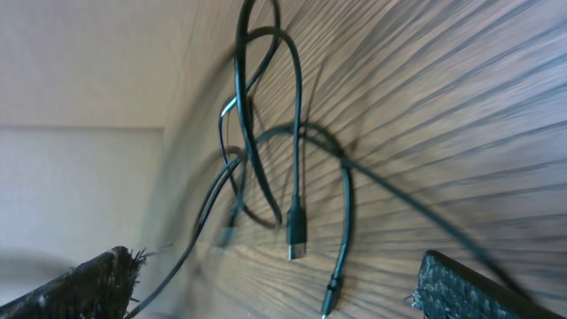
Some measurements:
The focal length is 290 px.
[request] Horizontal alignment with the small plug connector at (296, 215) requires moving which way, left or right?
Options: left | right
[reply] right
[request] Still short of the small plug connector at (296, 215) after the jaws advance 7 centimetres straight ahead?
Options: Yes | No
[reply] Yes
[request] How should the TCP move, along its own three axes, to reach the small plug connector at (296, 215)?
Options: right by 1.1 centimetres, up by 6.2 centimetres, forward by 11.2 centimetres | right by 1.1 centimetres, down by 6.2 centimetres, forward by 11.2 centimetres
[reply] right by 1.1 centimetres, down by 6.2 centimetres, forward by 11.2 centimetres
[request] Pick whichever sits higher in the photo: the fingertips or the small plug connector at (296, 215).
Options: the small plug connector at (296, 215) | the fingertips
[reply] the small plug connector at (296, 215)
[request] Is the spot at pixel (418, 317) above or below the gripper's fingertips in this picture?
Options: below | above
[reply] below
